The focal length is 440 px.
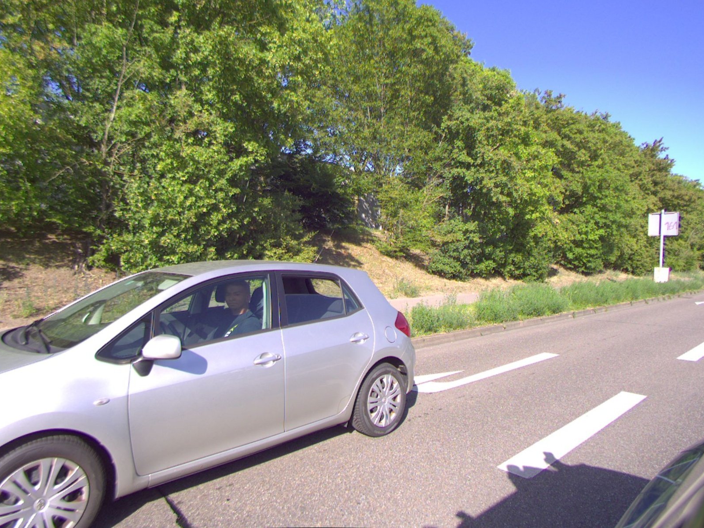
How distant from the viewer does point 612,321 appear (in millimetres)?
12064

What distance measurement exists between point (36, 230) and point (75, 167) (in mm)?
2630

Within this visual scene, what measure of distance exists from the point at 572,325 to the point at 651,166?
34518 millimetres

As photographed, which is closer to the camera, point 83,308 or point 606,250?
point 83,308

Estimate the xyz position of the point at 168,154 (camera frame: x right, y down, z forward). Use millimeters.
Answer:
(-4313, -2460, 9911)

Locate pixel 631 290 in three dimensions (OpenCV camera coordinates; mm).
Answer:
(10481, 959, 17337)

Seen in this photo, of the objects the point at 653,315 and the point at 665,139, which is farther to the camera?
the point at 665,139

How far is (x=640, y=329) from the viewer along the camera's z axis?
414 inches

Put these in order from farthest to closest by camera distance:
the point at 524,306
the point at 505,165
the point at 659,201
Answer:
the point at 659,201 > the point at 505,165 > the point at 524,306

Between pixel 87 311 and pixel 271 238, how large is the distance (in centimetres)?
961

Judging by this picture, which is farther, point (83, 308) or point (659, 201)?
point (659, 201)

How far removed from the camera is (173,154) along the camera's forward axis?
9.42m

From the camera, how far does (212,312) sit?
4267 millimetres

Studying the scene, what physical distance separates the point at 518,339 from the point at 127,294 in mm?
7832

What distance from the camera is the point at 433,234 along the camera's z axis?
2039 centimetres

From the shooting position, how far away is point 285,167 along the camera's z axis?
16.8 metres

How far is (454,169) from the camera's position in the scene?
16.5 m

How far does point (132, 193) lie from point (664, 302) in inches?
770

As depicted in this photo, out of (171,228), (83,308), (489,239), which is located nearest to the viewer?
(83,308)

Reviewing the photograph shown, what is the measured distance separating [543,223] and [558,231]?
1481mm

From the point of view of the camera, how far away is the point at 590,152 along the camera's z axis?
27.8 meters

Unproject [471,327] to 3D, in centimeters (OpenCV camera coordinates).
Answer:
(248, 127, 942)

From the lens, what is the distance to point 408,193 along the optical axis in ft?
71.3
